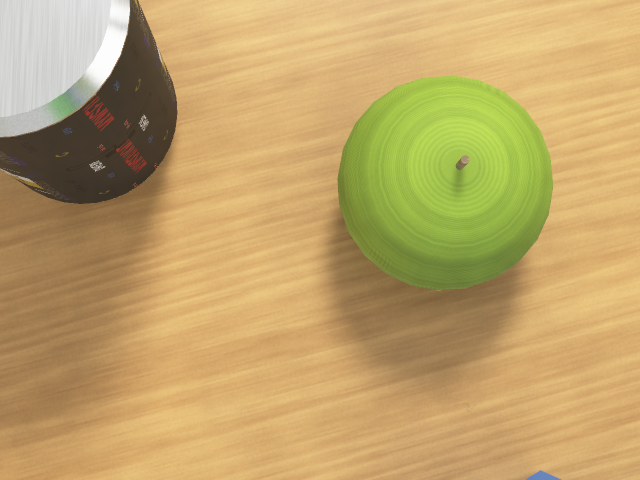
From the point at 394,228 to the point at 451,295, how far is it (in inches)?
2.49

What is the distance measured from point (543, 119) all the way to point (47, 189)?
6.96 inches

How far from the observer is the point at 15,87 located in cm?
25.8

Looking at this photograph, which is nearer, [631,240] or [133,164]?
[133,164]

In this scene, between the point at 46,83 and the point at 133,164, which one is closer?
the point at 46,83

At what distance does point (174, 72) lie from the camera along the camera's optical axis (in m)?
0.385

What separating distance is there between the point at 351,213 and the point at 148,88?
2.95 inches

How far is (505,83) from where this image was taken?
0.388 m

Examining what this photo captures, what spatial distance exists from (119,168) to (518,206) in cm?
12.5

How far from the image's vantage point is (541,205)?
1.085 feet

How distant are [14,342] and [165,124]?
9.4cm

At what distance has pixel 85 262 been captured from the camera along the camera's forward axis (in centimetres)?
37.6

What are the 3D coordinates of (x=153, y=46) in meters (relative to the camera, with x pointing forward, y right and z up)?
(0.314, -0.049, 0.057)

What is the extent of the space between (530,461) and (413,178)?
119 mm

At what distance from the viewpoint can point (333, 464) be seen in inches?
14.60

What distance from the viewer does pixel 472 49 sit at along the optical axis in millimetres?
389

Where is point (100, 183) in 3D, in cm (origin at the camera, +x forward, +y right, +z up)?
(34.4, -7.1, 1.8)

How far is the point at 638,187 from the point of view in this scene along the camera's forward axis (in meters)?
0.385

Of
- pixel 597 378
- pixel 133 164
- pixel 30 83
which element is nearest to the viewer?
pixel 30 83

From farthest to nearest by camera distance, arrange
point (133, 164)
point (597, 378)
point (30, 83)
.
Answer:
point (597, 378) > point (133, 164) > point (30, 83)

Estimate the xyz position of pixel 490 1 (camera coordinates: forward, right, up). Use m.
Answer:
(0.391, 0.063, 0.088)

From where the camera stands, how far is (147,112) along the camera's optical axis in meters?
0.320

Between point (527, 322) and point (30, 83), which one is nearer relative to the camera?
point (30, 83)
